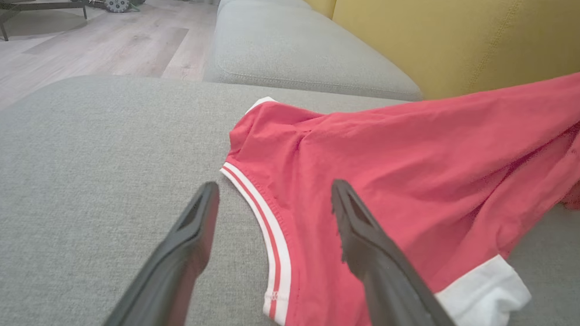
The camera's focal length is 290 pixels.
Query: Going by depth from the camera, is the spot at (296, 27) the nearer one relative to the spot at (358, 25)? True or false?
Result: True.
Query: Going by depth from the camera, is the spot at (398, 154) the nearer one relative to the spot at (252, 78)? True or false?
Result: True.
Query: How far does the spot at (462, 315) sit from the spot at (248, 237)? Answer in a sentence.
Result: The distance separating the spot at (248, 237) and the spot at (462, 315) is roughly 15.0 cm.
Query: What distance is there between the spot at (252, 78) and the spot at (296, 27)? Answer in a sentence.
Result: distance from the spot at (252, 78) to the spot at (296, 27) is roughly 46.9 cm
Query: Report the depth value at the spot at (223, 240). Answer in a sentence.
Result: The range from the camera to the spot at (223, 240) is 21.2 cm.
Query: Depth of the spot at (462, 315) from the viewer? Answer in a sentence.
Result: The depth at the spot at (462, 315) is 17.9 cm.
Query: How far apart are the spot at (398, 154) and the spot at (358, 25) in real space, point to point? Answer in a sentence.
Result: The 3D distance between the spot at (398, 154) and the spot at (358, 25) comes to 115.9 cm.
